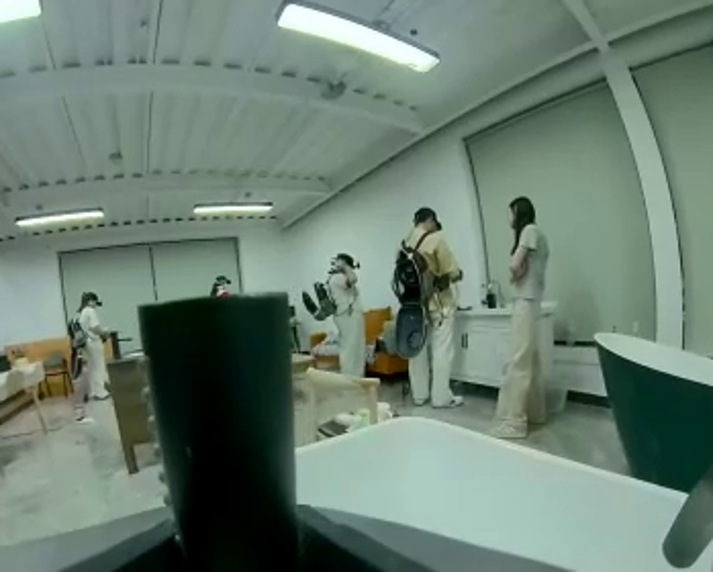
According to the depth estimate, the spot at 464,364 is 2.94 m from the camera.
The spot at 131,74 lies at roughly 1.72 m from the camera.
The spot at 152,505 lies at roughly 1.06 m from the camera.
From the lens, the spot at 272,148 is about 3.68 m away.
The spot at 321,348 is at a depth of 4.38 m.
